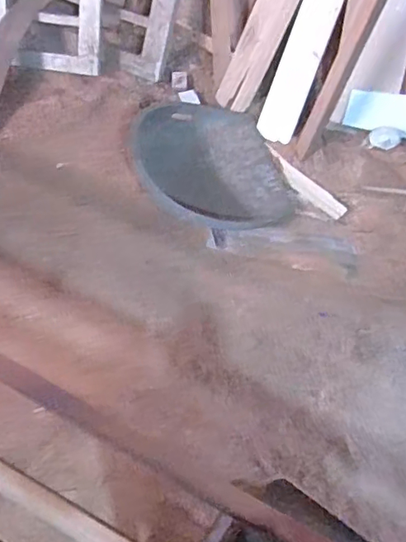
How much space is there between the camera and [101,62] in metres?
1.604

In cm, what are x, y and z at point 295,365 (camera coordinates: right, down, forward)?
(21.2, 21.6, 124.9)

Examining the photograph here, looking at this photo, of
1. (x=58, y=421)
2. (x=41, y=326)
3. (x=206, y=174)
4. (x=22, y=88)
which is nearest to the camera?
(x=58, y=421)

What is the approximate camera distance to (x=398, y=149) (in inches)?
59.04

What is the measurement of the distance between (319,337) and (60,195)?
791 millimetres

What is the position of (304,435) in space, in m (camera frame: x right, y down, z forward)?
(0.217, 0.352, 1.182)

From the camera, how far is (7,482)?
680 millimetres

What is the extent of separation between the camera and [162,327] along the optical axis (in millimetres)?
1310

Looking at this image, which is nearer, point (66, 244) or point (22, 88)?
point (66, 244)

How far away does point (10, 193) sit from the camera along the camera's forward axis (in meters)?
1.491

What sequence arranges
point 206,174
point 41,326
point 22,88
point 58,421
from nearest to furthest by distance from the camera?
point 58,421 < point 41,326 < point 206,174 < point 22,88

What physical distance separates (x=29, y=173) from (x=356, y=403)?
1059mm

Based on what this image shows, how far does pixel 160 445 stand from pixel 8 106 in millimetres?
1106

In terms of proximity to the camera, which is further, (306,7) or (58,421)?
(306,7)

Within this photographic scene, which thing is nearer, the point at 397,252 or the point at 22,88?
the point at 397,252

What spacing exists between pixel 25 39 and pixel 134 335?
999 mm

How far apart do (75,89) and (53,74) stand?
0.272ft

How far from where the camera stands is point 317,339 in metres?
1.281

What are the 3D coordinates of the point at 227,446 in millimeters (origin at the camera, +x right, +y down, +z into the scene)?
(51, 372, 1161)

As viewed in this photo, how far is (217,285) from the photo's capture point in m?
1.348

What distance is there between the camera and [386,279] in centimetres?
133.7

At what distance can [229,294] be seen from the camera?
1.335 metres

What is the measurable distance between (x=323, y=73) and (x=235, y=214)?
1.469ft
